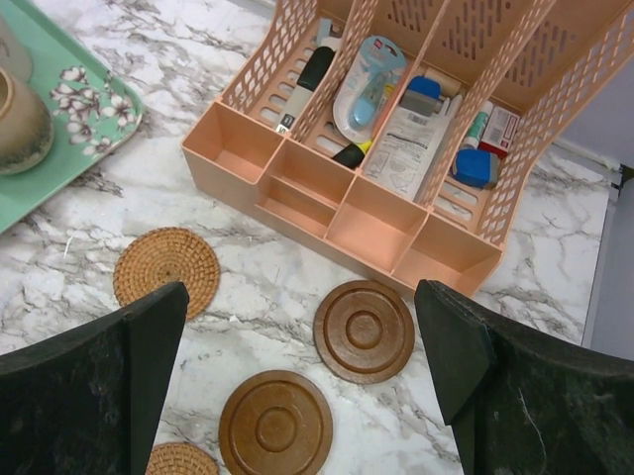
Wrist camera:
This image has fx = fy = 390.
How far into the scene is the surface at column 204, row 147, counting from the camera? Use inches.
about 16.5in
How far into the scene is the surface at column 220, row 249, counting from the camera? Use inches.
about 17.0in
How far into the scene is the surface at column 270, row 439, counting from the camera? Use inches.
about 14.6in
